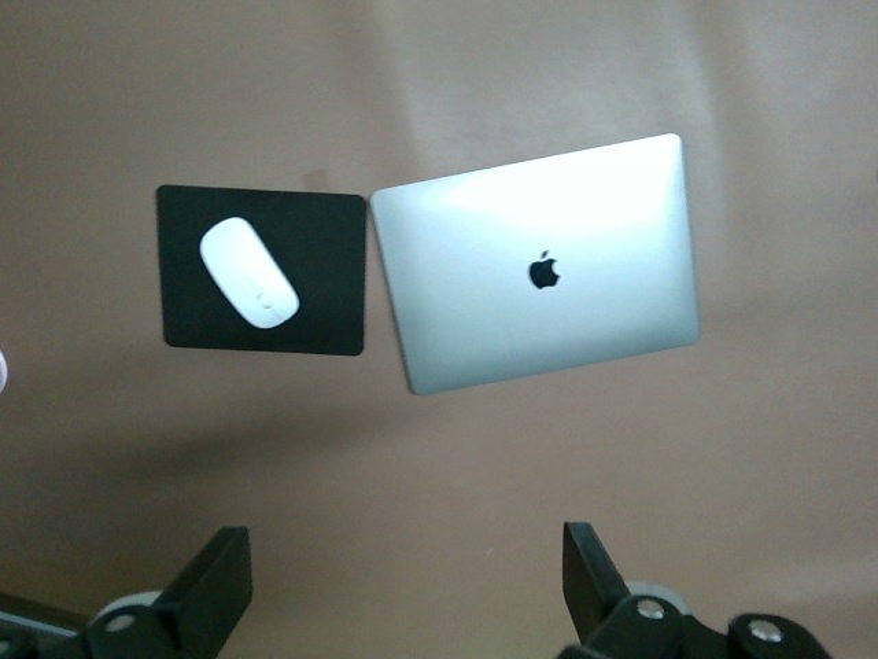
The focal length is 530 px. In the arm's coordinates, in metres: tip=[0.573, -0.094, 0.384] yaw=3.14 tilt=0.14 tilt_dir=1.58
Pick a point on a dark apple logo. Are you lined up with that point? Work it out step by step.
Dark apple logo: at (543, 278)
Where the gripper would land: (431, 312)
Error right in the image ~ 0.113 m
Error up in the image ~ 0.031 m
Image right, in the arm's axes = (cos(yaw), sin(yaw)) = (cos(3.14), sin(3.14)) = (-1.000, 0.002)
Image up, in the arm's axes = (-sin(yaw), cos(yaw)) = (-0.002, -1.000)
Move = error right * image right + error up * image up = 0.113 * (-1.000, 0.002) + 0.031 * (-0.002, -1.000) = (-0.113, -0.031) m
New position = tip + move = (0.573, -0.094) + (-0.113, -0.031) = (0.460, -0.125) m
Distance to move = sqrt((-0.113)**2 + (-0.031)**2) = 0.117 m
Lined up (within 0.02 m)? 0.117 >= 0.02, so no
